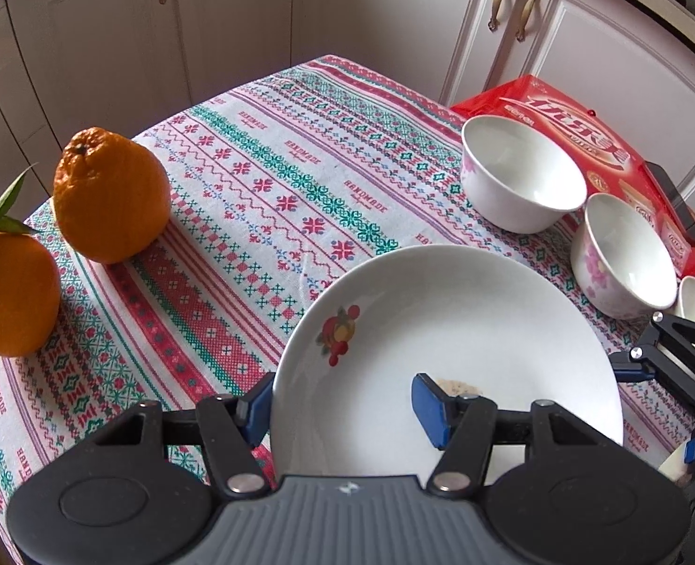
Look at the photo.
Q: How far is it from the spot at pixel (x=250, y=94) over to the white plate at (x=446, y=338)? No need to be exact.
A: approx. 311 mm
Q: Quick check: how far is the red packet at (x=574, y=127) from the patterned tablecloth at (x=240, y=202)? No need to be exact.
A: approx. 483 mm
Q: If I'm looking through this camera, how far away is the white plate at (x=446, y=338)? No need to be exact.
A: approx. 173 mm
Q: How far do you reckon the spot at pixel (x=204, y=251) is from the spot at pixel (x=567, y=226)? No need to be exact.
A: approx. 302 mm
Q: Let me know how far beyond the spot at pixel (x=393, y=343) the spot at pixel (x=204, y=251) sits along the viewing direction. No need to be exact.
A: approx. 49 mm
